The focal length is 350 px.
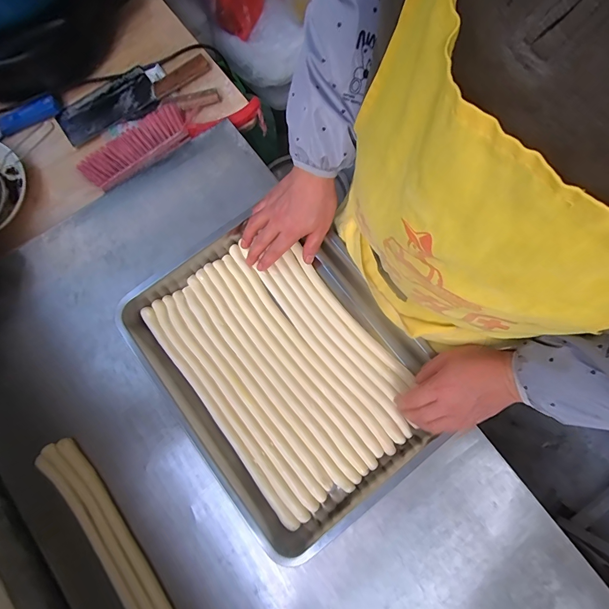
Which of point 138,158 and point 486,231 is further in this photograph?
point 138,158

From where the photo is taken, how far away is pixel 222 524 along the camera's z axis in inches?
19.55

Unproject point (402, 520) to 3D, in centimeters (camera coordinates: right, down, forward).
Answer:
(13.8, 30.5, 49.7)

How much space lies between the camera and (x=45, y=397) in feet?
1.719

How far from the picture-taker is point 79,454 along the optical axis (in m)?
0.504

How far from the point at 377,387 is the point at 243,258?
0.933ft

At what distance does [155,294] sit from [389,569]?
1.699 ft

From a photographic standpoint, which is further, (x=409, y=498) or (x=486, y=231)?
(x=409, y=498)

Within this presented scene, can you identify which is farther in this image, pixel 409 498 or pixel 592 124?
pixel 409 498

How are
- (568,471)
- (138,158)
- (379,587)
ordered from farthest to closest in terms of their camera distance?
(568,471) → (138,158) → (379,587)

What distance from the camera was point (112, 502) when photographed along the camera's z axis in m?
0.505

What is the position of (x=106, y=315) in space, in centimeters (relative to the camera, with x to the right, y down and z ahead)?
(-30.2, 1.7, 53.8)

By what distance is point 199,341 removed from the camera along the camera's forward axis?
53.8 cm

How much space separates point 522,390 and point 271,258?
1.181ft

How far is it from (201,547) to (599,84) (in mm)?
616

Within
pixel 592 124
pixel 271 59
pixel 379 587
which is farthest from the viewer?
pixel 271 59

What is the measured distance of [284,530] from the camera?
481 mm

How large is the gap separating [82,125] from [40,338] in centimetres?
40.8

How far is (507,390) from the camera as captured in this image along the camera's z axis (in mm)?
409

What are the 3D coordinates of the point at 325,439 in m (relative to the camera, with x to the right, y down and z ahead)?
(0.030, 0.195, 0.507)

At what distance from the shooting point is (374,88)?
274mm

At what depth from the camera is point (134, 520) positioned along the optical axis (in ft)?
1.639

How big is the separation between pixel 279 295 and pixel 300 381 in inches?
5.40
